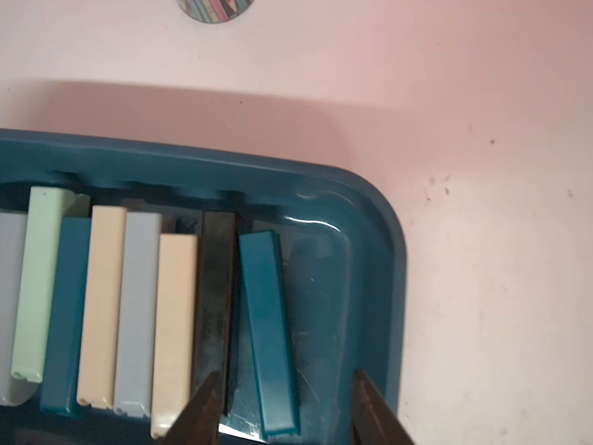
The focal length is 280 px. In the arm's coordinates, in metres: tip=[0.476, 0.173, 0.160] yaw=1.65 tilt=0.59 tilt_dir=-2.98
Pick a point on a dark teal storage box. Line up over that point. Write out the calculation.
Dark teal storage box: at (332, 220)
Where the gripper would land: (301, 312)
Offset right in the image ~ 0.025 m
Offset up in the image ~ 0.070 m
Image right, in the arm's axes = (cos(yaw), sin(yaw)) = (cos(1.65), sin(1.65)) = (-0.079, 0.997)
Image up, in the arm's axes = (-sin(yaw), cos(yaw)) = (-0.997, -0.079)
Move = offset right * image right + offset up * image up = 0.025 * (-0.079, 0.997) + 0.070 * (-0.997, -0.079) = (-0.072, 0.019) m
Target = tip + move = (0.476, 0.173) + (-0.072, 0.019) = (0.404, 0.192) m
Length of the move = sqrt((-0.072)**2 + 0.019**2) = 0.074 m
Already lined up (within 0.02 m)? 0.074 >= 0.02, so no
